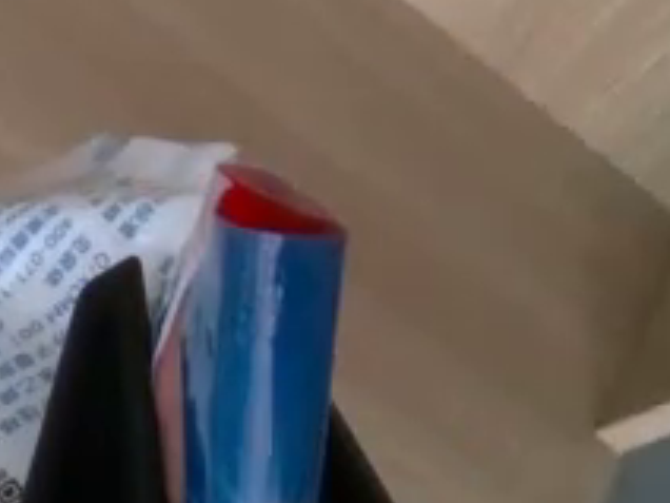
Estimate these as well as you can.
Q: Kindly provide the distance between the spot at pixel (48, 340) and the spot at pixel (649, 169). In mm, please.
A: roughly 480 mm
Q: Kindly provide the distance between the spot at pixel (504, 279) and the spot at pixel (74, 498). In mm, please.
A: roughly 447 mm
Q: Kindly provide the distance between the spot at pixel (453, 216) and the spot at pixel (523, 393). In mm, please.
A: roughly 90 mm
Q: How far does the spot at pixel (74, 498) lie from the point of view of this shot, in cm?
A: That's 8.4 cm.
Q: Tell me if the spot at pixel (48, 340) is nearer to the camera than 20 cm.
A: yes
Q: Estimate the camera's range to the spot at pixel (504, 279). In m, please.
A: The spot at pixel (504, 279) sits about 0.520 m away.
